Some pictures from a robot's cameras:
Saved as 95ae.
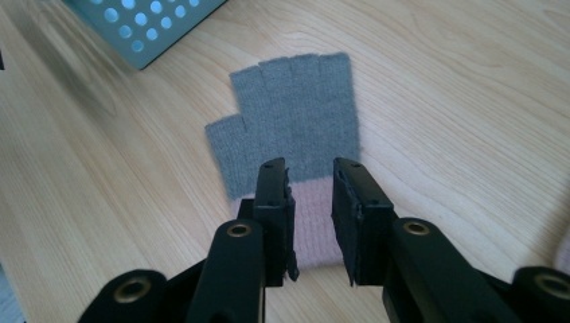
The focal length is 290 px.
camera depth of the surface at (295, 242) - 16.7 cm.
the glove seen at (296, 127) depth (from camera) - 20.2 cm.
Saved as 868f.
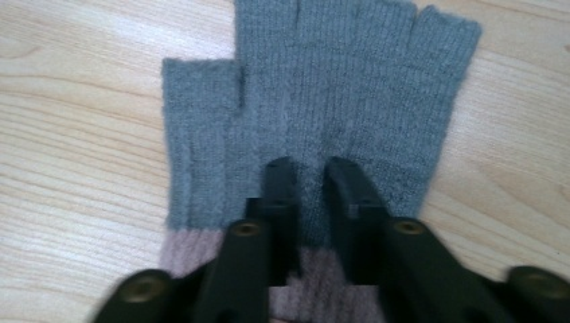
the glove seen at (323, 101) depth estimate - 9.5 cm.
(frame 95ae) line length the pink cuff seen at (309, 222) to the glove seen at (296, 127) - 6.7 cm.
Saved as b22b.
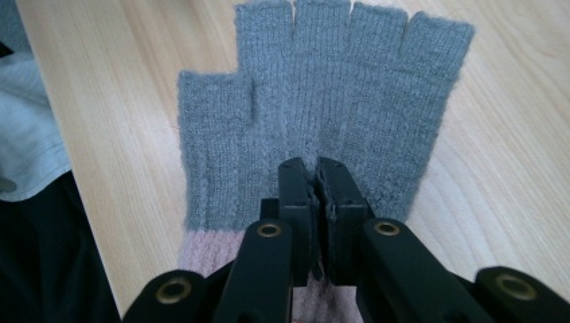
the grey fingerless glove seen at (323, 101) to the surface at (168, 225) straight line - 15.7 cm.
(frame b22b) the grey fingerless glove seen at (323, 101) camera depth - 10.3 cm.
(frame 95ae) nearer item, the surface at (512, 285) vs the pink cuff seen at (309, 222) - The surface at (512, 285).
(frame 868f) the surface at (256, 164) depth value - 9.7 cm.
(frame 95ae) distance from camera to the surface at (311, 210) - 17.4 cm.
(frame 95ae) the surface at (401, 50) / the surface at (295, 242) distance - 16.5 cm.
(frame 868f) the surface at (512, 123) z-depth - 11.3 cm.
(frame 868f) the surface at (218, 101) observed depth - 9.7 cm.
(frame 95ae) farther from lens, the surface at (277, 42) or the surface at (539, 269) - The surface at (277, 42).
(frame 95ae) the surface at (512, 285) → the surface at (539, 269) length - 0.7 cm.
